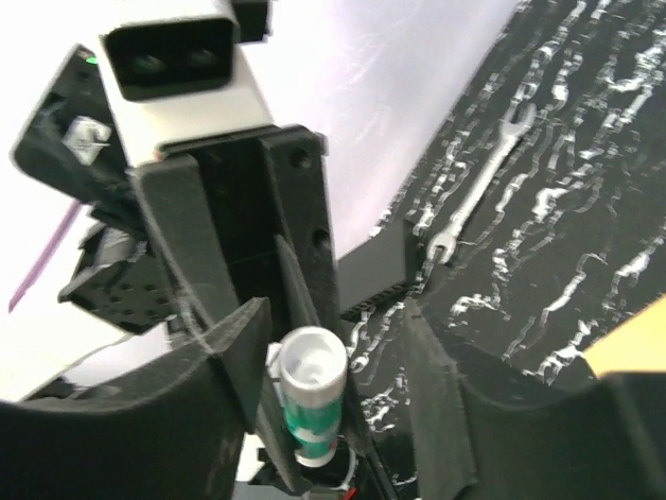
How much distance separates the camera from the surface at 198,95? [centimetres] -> Roughly 18.2 cm
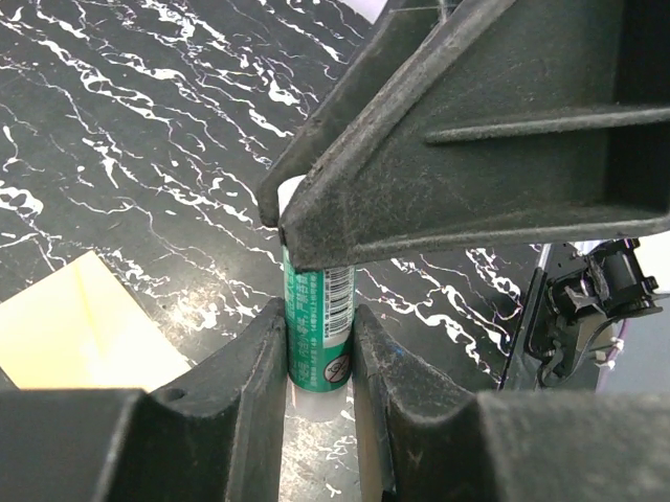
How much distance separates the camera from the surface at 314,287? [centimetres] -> Roughly 11.3 cm
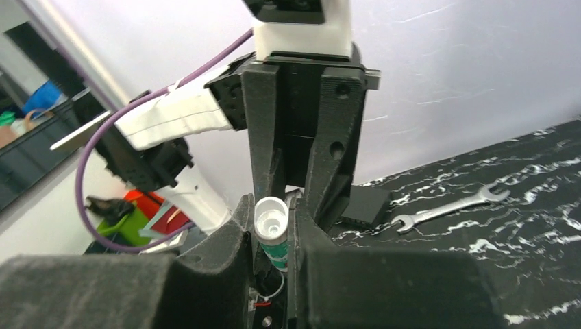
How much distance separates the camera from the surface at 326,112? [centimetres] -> Roughly 16.8 cm
